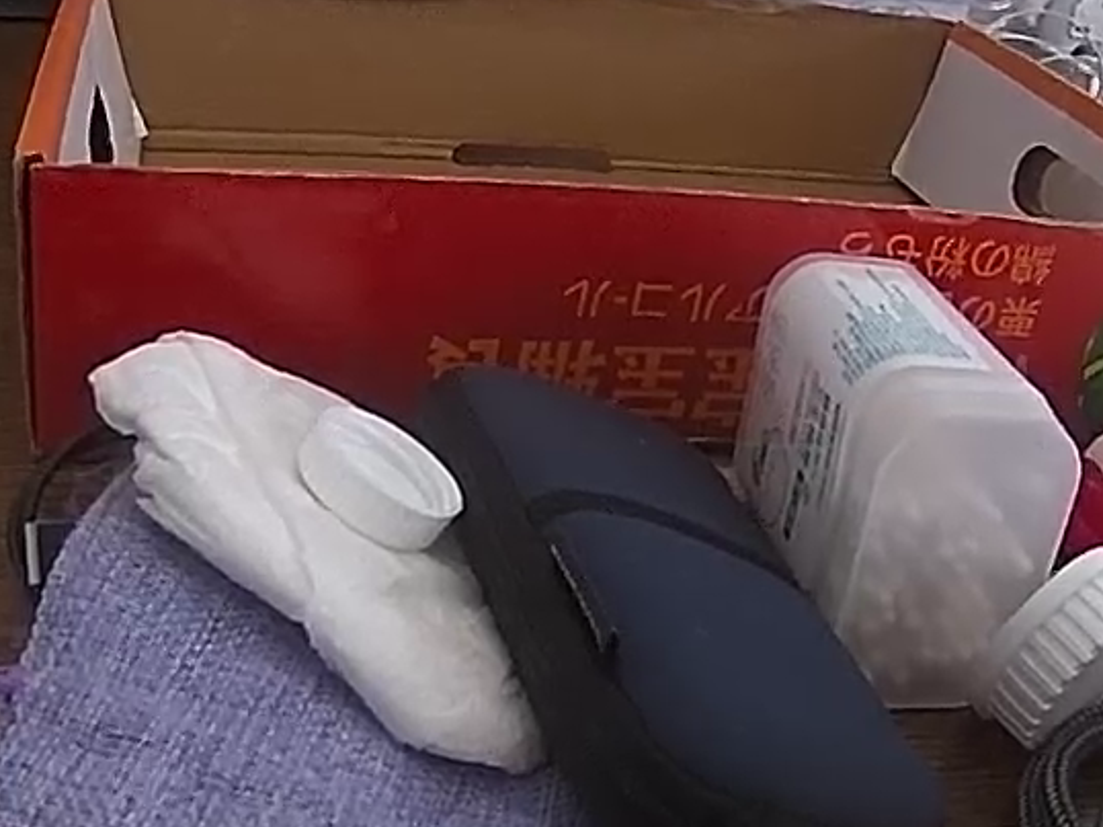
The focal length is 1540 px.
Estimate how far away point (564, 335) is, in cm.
34.1
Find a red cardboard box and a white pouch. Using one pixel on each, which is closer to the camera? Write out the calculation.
Red cardboard box: at (603, 292), depth ≈ 33.6 cm
White pouch: at (316, 538), depth ≈ 23.9 cm
Compare the depths: 23.9 < 33.6
Closer to the camera: white pouch
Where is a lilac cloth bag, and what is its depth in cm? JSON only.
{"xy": [275, 805], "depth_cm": 20.1}
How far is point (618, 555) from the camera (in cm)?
25.0
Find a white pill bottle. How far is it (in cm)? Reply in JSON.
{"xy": [911, 497], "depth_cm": 27.0}
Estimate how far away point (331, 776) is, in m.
0.213
